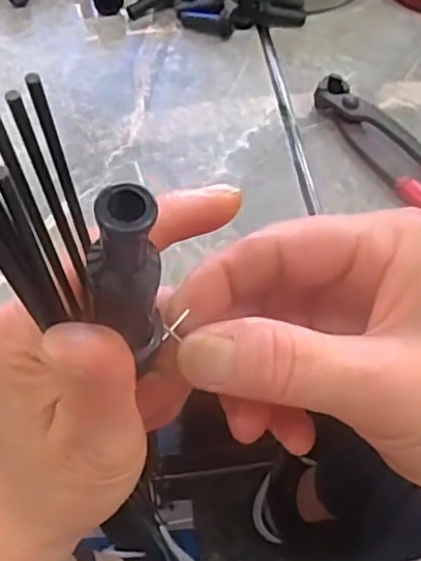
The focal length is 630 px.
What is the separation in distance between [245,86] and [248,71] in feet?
0.048

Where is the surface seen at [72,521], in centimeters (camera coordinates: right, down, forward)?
(-4.6, 8.1, 20.3)

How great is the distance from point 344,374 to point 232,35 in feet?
1.281

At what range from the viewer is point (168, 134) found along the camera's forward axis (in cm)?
45.5

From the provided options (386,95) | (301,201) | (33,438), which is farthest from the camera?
(386,95)

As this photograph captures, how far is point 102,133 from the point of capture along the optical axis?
0.452 metres

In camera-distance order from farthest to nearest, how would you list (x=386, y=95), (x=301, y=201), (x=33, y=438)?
(x=386, y=95) > (x=301, y=201) > (x=33, y=438)

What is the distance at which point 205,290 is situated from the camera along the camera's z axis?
0.198 m

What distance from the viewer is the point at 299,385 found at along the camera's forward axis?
17.5 cm

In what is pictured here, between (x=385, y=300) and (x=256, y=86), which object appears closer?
(x=385, y=300)

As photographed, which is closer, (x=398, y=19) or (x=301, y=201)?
(x=301, y=201)

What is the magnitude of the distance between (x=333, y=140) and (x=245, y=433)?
30.3cm

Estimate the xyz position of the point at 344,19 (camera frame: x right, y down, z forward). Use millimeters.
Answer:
(102, -198, 515)

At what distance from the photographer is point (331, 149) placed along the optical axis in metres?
0.451

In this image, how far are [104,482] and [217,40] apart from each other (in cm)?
39.6

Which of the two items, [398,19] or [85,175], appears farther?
[398,19]

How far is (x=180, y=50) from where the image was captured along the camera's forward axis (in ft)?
1.624

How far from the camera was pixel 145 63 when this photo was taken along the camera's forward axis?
0.486 meters

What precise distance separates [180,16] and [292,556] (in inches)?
31.89

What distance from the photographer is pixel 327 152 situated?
1.476 feet

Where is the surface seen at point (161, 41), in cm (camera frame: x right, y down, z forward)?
(-3.8, -18.0, 49.9)

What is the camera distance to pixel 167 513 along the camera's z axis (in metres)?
1.018

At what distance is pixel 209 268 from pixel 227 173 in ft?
0.828
